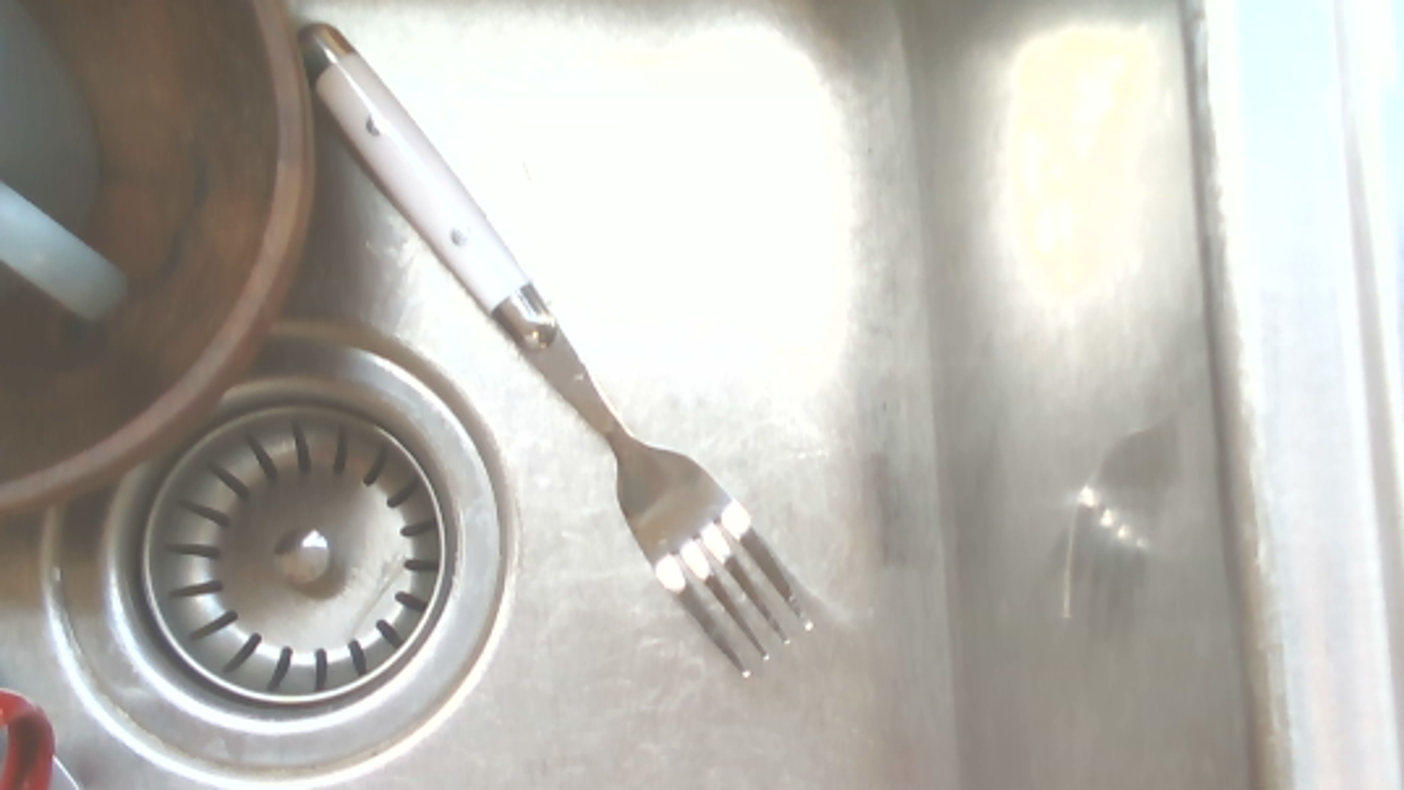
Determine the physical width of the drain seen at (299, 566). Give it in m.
0.078 m
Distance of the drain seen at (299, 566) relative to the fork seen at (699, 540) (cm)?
10.5 cm
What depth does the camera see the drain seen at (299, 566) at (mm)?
414 mm
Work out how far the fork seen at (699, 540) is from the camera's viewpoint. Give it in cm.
40.6 cm
